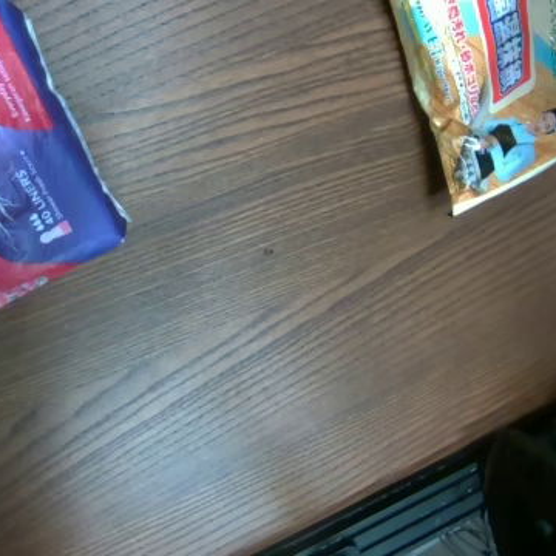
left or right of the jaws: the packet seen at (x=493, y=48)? right
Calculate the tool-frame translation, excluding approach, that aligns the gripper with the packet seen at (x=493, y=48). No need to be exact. right by 182 mm, up by 65 mm
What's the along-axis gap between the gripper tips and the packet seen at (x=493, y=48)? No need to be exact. approx. 287 mm
